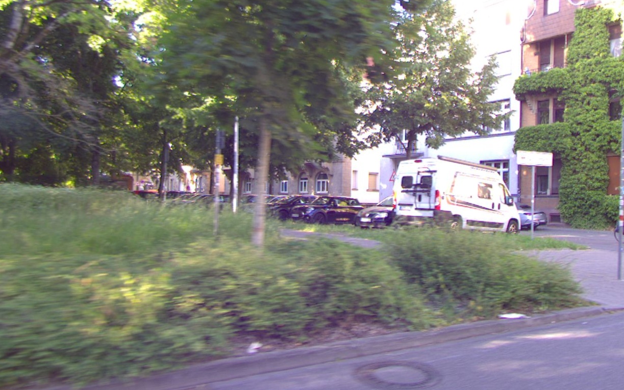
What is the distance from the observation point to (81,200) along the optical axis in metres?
14.1

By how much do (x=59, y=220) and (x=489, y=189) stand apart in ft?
43.9

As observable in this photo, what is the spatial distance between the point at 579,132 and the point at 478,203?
1311cm

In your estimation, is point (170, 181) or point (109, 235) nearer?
point (109, 235)

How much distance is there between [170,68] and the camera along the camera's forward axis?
6.51 metres

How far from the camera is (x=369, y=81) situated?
594 cm

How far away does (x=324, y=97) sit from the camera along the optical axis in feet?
18.9

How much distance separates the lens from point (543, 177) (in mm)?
29030

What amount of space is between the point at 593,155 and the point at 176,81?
84.1 feet

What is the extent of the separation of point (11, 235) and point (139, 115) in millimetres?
21707

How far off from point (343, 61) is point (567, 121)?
26102mm

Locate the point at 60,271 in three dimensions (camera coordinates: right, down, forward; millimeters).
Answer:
(-2368, 691, 4879)

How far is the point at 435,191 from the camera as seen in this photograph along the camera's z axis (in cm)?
1564

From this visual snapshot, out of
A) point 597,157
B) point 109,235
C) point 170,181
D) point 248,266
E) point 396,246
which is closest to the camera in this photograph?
point 248,266

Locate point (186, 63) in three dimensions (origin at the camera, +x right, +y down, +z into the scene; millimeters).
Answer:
(-1415, -1437, 5779)

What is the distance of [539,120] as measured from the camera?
29696mm

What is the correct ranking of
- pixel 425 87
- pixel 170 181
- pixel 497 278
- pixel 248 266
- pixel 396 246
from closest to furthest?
pixel 248 266
pixel 497 278
pixel 396 246
pixel 425 87
pixel 170 181

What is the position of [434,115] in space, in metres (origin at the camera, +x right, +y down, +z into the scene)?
(5.39, -3.35, 21.81)

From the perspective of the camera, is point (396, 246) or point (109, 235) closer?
point (396, 246)

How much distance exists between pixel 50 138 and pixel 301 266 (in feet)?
66.3

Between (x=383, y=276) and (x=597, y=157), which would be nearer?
(x=383, y=276)

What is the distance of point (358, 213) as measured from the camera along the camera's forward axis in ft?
62.5

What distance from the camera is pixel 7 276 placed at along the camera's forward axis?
462 cm
